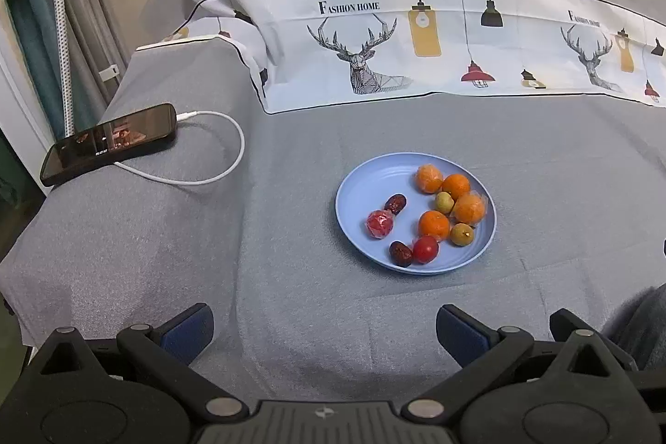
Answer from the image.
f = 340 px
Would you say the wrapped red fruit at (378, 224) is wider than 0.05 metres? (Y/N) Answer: N
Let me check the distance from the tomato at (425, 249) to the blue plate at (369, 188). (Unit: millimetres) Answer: 126
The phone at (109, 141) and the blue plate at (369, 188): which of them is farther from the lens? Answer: blue plate
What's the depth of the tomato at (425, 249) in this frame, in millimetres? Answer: 363
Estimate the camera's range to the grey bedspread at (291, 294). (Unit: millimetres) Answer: 371
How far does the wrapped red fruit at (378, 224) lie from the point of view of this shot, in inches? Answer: 15.4
